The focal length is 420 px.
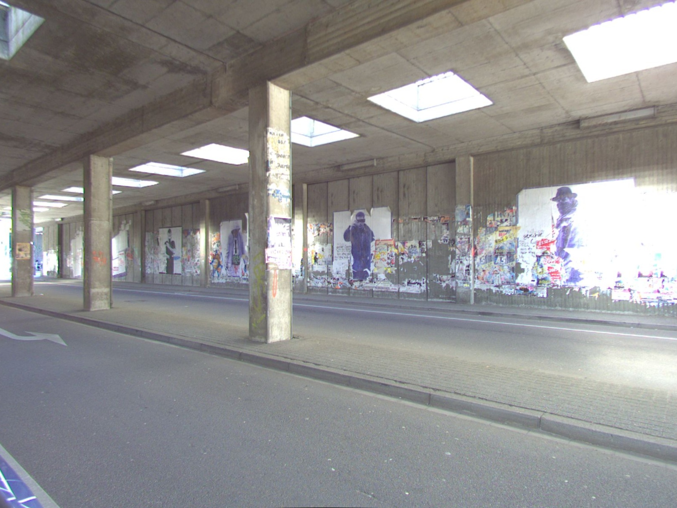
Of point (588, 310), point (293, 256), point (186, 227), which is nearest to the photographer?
point (293, 256)

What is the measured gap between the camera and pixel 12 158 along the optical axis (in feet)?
45.3

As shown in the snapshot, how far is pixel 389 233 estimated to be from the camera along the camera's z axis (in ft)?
49.5

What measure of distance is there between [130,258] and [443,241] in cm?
2226

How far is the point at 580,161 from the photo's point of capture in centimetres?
1131

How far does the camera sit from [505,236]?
41.1 ft

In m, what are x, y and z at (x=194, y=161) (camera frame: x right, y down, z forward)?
(-5.08, -3.17, 14.71)

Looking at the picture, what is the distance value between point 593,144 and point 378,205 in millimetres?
6768

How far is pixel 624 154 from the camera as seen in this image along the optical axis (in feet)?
35.2

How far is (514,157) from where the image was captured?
12.4 meters

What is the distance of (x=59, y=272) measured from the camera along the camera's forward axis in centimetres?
3587

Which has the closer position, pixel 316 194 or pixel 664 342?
pixel 664 342

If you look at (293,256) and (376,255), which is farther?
(376,255)

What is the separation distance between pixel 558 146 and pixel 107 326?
1207 cm

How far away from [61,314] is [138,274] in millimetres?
16583

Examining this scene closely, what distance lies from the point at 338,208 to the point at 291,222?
382 inches

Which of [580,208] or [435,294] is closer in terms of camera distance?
[580,208]

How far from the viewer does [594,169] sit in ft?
36.6

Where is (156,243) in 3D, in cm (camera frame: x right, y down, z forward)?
(-1112, -63, 2553)

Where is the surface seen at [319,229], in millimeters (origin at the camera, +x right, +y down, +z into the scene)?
(-791, -972, 17088)

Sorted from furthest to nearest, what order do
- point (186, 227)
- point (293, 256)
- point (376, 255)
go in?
point (186, 227) → point (376, 255) → point (293, 256)

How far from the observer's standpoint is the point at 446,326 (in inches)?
361

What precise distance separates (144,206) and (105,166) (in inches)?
611
